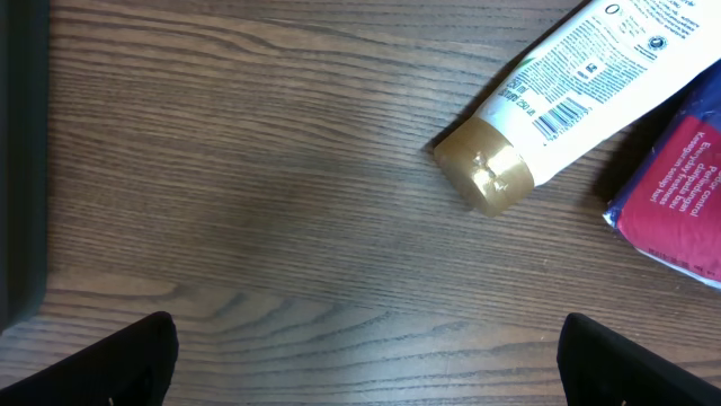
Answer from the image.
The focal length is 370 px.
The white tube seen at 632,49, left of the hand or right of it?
right
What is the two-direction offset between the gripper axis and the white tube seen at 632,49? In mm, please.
right: 129 millimetres, up: 63 millimetres
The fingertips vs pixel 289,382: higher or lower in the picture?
higher
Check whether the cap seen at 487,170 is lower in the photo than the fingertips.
no
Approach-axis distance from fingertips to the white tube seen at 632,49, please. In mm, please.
around 116 millimetres
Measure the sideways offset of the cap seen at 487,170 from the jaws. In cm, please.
right: 6 centimetres
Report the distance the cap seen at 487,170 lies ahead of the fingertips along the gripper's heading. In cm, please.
around 9 centimetres
